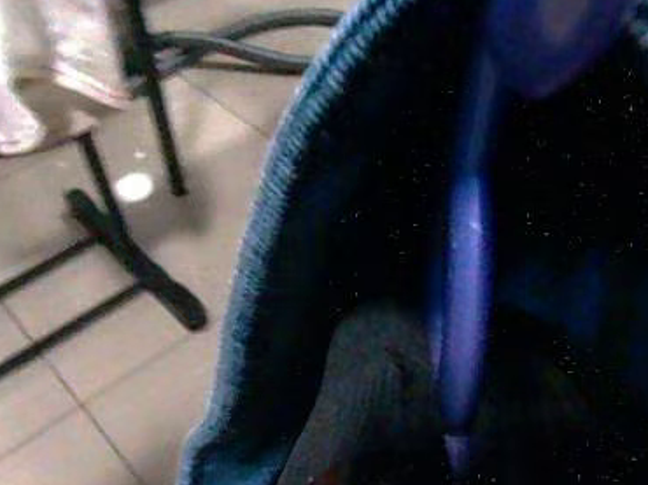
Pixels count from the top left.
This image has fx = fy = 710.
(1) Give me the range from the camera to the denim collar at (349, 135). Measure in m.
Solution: About 0.070 m from the camera.
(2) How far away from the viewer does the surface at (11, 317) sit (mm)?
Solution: Approximately 1090 mm.
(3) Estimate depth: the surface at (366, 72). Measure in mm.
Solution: The depth is 64 mm.
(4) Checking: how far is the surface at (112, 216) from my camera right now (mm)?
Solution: Estimated at 1090 mm.
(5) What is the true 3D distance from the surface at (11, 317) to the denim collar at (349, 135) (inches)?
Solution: That's roughly 44.5 in.
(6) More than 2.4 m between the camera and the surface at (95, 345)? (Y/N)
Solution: N
